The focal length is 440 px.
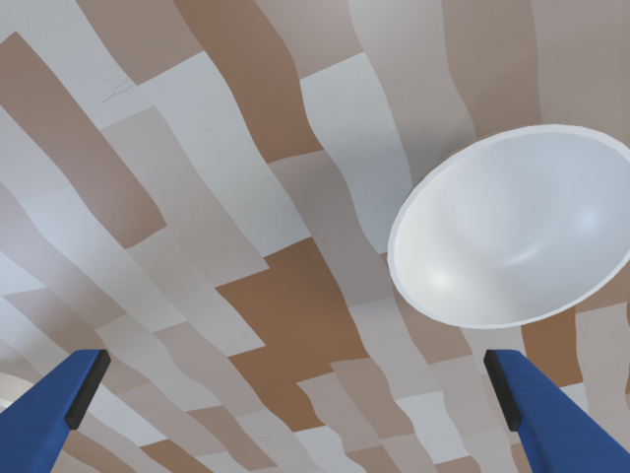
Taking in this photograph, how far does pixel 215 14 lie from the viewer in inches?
6.51

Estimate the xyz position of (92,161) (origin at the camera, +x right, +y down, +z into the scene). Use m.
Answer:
(-0.103, -0.035, 0.202)

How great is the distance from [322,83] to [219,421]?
268mm

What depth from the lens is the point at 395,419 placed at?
33.3cm

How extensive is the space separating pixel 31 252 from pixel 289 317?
0.482 feet

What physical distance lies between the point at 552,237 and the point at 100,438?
0.36 m

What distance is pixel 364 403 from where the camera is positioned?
1.050 feet

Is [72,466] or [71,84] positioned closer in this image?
[71,84]

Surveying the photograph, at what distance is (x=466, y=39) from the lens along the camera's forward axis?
0.560 ft

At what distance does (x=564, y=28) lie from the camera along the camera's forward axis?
0.17m

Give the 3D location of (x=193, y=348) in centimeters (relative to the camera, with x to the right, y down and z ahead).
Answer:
(-7.9, 7.2, 28.3)

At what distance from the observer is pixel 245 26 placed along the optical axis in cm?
16.8

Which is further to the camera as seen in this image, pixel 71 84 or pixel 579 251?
pixel 579 251

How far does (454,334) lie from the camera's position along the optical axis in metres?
0.27

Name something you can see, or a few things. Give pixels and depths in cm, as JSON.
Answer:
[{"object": "bowl", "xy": [514, 227], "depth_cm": 22.0}]

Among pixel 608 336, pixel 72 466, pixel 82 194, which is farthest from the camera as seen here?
pixel 72 466

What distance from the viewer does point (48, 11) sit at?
0.17 meters

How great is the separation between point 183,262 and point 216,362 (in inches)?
3.43
